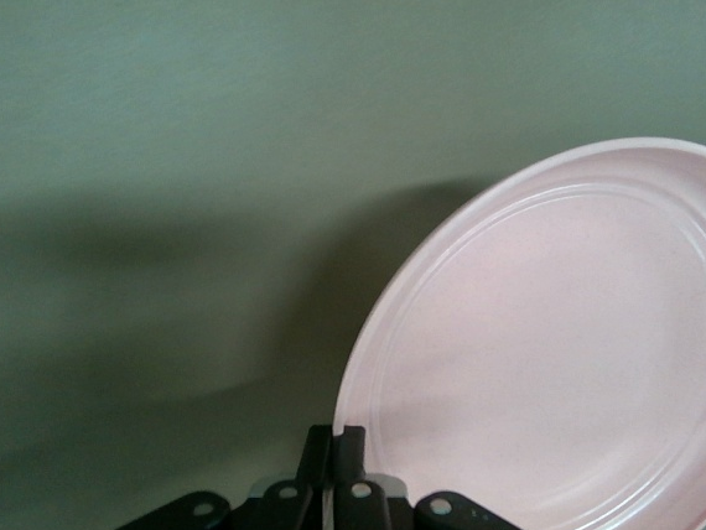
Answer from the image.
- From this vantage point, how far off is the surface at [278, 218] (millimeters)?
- I'd estimate 206 millimeters.
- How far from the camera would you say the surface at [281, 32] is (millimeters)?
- That's 192 millimeters.
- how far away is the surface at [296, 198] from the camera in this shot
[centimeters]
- It's roughly 20.8 centimeters from the lens.
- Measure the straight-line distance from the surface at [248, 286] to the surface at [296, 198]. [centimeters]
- They're about 4.3 centimeters apart.
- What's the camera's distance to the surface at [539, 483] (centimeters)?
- It's about 19.3 centimeters away.
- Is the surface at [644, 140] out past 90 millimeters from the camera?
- Yep.
